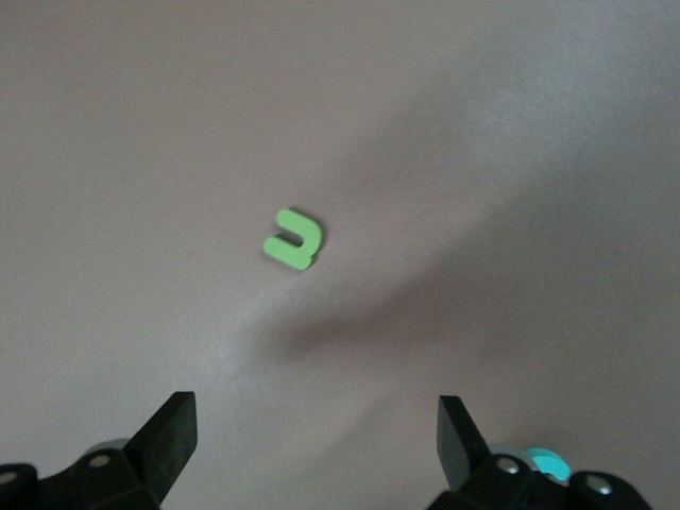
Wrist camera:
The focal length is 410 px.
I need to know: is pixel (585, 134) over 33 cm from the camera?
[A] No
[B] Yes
[A]
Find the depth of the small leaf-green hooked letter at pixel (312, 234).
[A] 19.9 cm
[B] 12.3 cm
[A]
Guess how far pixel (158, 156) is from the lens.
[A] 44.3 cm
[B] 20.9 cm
[B]
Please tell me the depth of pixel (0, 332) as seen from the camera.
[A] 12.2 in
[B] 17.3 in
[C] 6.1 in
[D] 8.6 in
[D]
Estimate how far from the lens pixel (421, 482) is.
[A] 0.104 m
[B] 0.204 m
[B]
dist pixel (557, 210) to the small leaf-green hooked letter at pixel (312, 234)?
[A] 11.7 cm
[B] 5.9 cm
[A]
